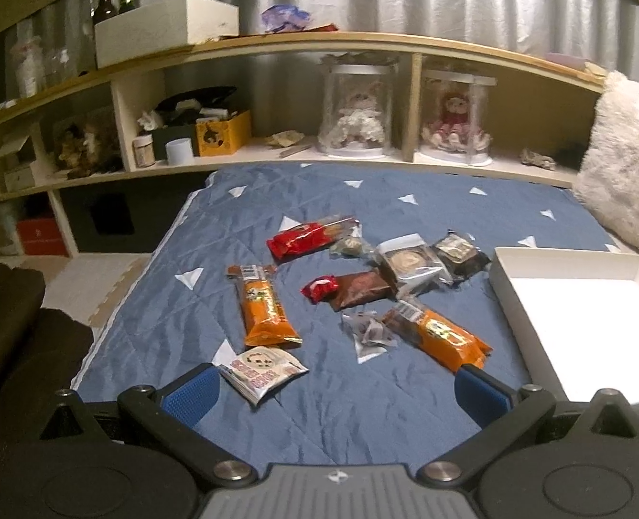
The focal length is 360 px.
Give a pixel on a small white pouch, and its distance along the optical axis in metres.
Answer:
[261,367], 0.328 metres

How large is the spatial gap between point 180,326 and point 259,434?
159 millimetres

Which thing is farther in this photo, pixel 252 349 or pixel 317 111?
pixel 317 111

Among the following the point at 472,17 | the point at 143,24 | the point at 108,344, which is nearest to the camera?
the point at 108,344

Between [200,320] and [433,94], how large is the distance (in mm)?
729

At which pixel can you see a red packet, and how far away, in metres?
[300,239], 0.481 metres

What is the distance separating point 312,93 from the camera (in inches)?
37.84

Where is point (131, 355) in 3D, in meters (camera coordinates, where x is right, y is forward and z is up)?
(-0.202, 0.333, -0.099)

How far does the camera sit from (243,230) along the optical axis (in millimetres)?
539

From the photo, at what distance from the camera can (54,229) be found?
0.956 m

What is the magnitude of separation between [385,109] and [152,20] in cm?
57.1

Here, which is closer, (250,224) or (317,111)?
(250,224)

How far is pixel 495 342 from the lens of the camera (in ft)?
1.226

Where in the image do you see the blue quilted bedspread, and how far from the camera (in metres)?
[261, 418], 0.292 metres

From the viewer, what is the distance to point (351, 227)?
0.527m

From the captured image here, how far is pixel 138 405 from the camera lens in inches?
3.15

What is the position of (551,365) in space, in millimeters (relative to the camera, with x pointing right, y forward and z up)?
(227, 283, -100)

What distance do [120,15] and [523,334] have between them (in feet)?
3.192

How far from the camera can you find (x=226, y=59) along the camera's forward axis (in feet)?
3.062

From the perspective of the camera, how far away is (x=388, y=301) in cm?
43.2
